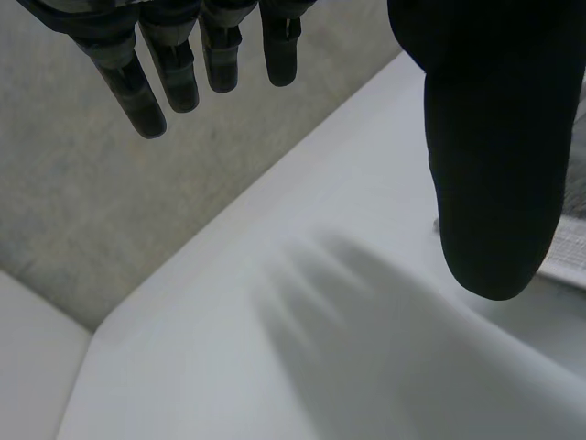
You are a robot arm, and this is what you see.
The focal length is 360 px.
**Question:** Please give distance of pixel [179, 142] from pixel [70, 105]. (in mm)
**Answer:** 152mm

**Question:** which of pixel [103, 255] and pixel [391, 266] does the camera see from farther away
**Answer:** pixel [103, 255]

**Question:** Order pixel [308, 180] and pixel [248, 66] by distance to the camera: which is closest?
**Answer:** pixel [308, 180]

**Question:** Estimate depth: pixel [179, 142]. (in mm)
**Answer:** 557mm

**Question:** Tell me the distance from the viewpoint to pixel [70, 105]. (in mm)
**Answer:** 499mm

